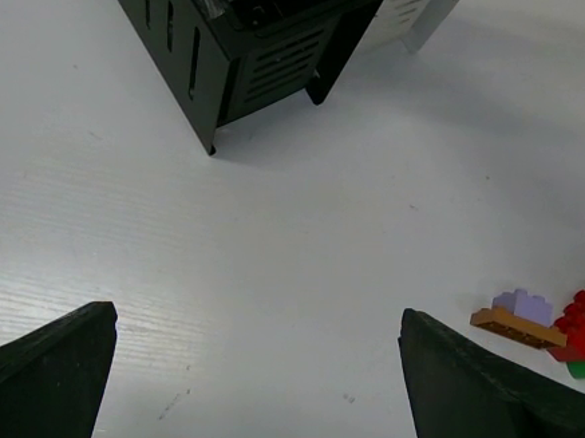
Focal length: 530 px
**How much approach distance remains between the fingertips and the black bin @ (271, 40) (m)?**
0.190 meters.

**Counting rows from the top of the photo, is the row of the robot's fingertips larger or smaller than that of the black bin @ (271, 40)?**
Larger.

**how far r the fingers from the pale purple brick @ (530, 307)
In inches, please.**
Approximately 12.5 inches.

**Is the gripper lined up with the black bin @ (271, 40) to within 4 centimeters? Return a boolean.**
true

